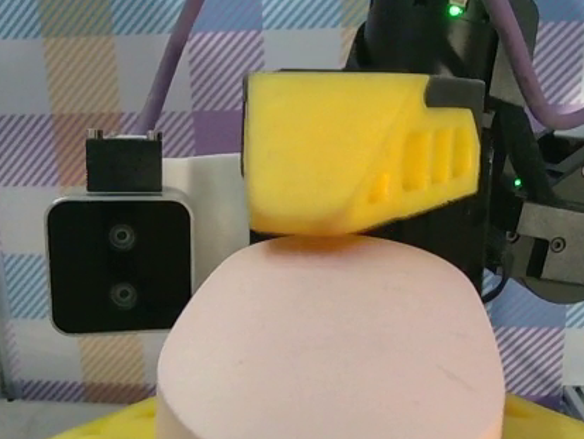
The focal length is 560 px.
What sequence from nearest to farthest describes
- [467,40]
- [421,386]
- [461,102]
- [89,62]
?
[421,386] → [461,102] → [467,40] → [89,62]

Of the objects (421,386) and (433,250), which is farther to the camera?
(433,250)

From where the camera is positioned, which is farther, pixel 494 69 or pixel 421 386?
pixel 494 69

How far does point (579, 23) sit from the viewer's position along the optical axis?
1.882 ft

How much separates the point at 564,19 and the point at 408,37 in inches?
18.32

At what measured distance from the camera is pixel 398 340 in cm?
6.8

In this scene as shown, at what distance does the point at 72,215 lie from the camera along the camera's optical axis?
6.45 inches

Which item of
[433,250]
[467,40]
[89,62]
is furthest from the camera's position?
[89,62]

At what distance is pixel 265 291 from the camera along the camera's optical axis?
79 millimetres

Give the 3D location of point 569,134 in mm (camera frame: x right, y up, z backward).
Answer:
(132, 40, -255)

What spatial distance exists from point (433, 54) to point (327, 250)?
0.473ft

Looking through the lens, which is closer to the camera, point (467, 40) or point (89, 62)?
point (467, 40)

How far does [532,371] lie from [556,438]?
2.195 ft

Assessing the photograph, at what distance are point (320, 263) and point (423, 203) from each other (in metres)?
0.029

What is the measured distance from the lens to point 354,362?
6.5 cm

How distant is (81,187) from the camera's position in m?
0.700

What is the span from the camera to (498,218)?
8.75 inches

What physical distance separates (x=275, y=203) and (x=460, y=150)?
0.159ft

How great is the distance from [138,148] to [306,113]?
92mm

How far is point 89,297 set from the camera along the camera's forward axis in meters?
0.168

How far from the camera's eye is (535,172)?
0.217 meters

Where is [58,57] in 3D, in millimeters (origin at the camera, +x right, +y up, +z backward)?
(-275, 192, -667)

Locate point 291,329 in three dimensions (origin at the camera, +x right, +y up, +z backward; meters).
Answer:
(0.000, -0.014, -0.070)
